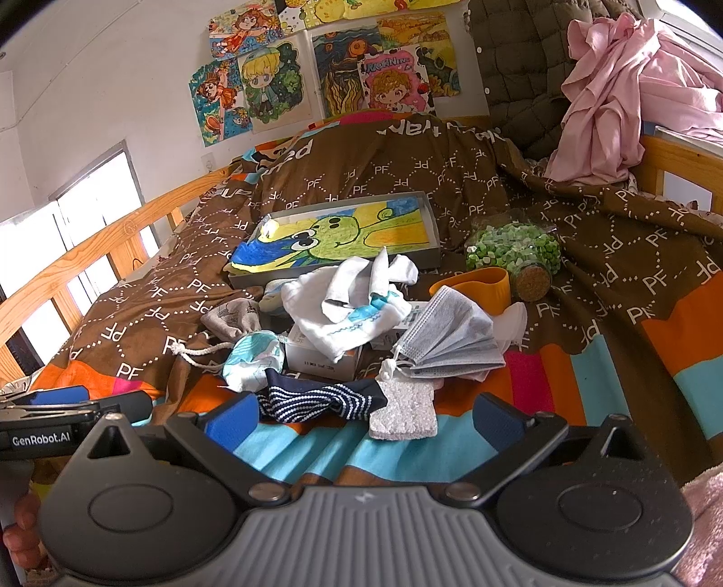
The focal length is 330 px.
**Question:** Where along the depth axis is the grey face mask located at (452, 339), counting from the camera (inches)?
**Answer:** 11.9 in

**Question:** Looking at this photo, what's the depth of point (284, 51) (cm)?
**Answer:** 100.6 cm

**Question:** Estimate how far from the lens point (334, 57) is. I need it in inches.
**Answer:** 40.0 in

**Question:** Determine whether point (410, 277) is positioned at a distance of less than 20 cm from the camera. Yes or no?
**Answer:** no

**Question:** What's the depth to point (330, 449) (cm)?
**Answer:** 25.8 cm

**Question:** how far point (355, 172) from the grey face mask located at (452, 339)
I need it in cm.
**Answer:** 58.6 cm

